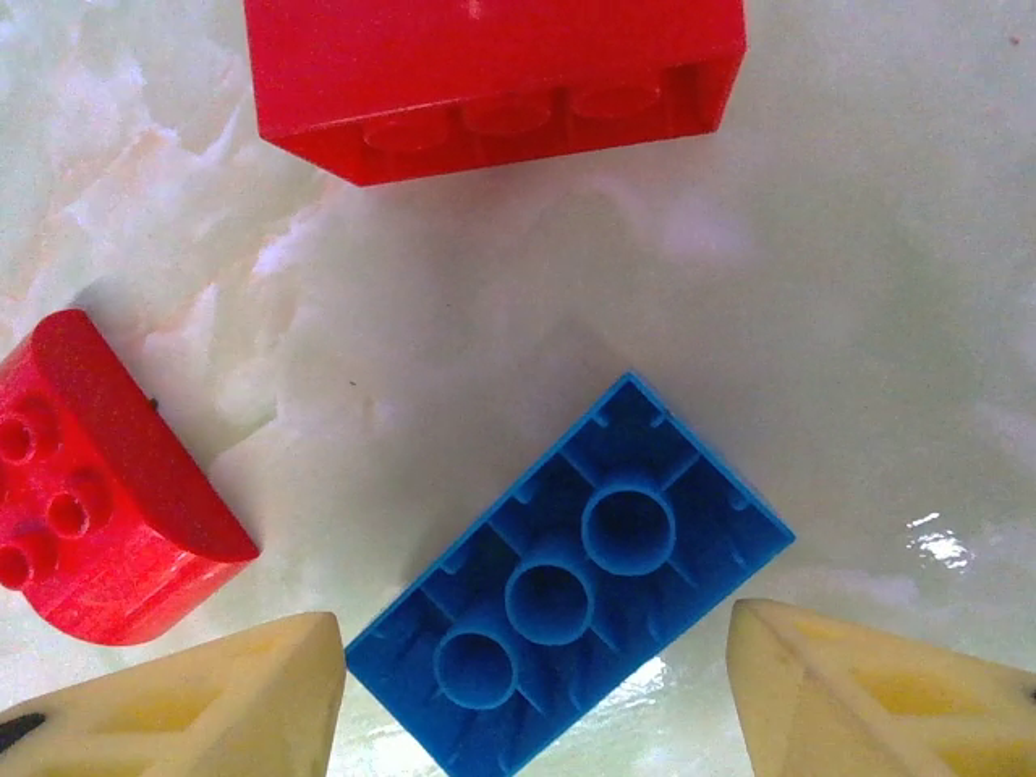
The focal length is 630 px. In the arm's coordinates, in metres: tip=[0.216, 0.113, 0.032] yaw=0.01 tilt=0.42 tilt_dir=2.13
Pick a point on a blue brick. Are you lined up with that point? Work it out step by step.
Blue brick: pixel (568, 601)
Going straight down, the gripper lands at: (534, 636)
Gap right in the picture ≈ 0.005 m
Gap up in the picture ≈ 0.005 m
Picture right, in the arm's axes = (cos(yaw), sin(yaw)) = (cos(0.01), sin(0.01)) = (1.000, 0.010)
Picture up, in the arm's axes = (-sin(yaw), cos(yaw)) = (-0.010, 1.000)
Move = gap right * picture right + gap up * picture up = 0.005 * (1.000, 0.010) + 0.005 * (-0.010, 1.000) = (0.005, 0.005) m
Target = tip + move = (0.216, 0.113) + (0.005, 0.005) = (0.221, 0.118) m
Distance to move = sqrt(0.005^2 + 0.005^2) = 0.007 m
Lined up (within 0.02 m)? 0.007 < 0.02, so yes
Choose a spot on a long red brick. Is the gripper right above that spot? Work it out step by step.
Long red brick: pixel (486, 75)
Going straight down, the gripper lands at: (534, 636)
Gap right in the picture ≈ -0.002 m
Gap up in the picture ≈ 0.077 m
Picture right, in the arm's axes = (cos(yaw), sin(yaw)) = (cos(0.01), sin(0.01)) = (1.000, 0.010)
Picture up, in the arm's axes = (-sin(yaw), cos(yaw)) = (-0.010, 1.000)
Move = gap right * picture right + gap up * picture up = -0.002 * (1.000, 0.010) + 0.077 * (-0.010, 1.000) = (-0.003, 0.077) m
Target = tip + move = (0.216, 0.113) + (-0.003, 0.077) = (0.213, 0.190) m
Distance to move = sqrt((-0.003)^2 + 0.077^2) = 0.077 m
Lined up (within 0.02 m)? 0.077 >= 0.02, so no
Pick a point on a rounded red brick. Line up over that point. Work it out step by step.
Rounded red brick: pixel (99, 494)
Going straight down, the gripper lands at: (534, 636)
Gap right in the picture ≈ -0.077 m
Gap up in the picture ≈ 0.019 m
Picture right, in the arm's axes = (cos(yaw), sin(yaw)) = (cos(0.01), sin(0.01)) = (1.000, 0.010)
Picture up, in the arm's axes = (-sin(yaw), cos(yaw)) = (-0.010, 1.000)
Move = gap right * picture right + gap up * picture up = -0.077 * (1.000, 0.010) + 0.019 * (-0.010, 1.000) = (-0.077, 0.018) m
Target = tip + move = (0.216, 0.113) + (-0.077, 0.018) = (0.139, 0.131) m
Distance to move = sqrt((-0.077)^2 + 0.018^2) = 0.079 m
Lined up before the move (within 0.02 m)? 0.079 >= 0.02, so no
